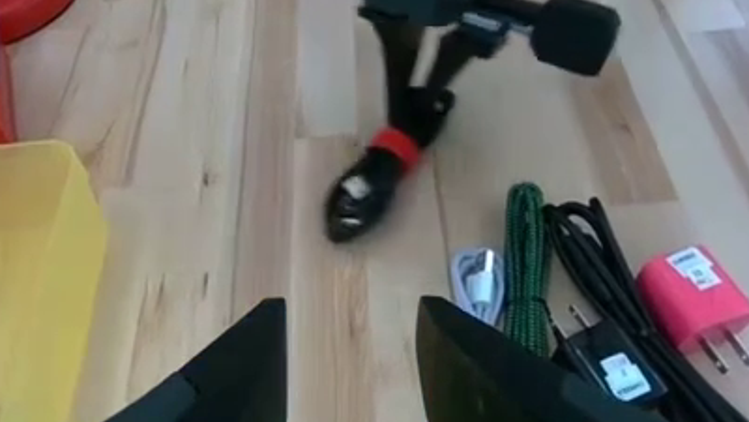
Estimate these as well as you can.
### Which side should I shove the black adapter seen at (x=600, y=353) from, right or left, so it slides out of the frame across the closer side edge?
Left

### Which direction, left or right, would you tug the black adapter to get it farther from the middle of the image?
Right

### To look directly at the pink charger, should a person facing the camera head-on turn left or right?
Left

